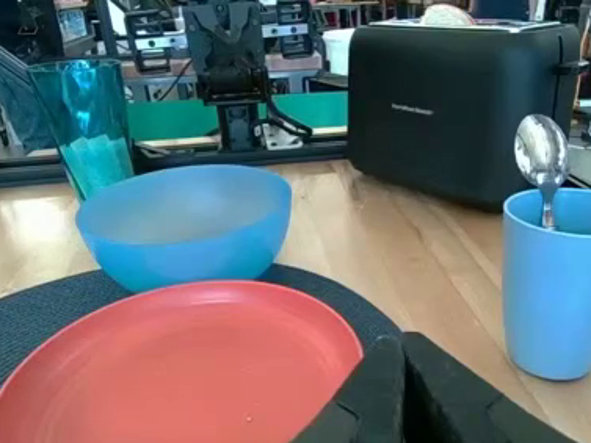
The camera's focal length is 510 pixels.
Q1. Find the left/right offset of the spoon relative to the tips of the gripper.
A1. I'd say 11.6 cm to the right.

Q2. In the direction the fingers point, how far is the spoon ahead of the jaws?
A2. Still 23.2 cm.

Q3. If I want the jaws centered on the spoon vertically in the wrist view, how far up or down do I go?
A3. Roughly 1.6 cm up.

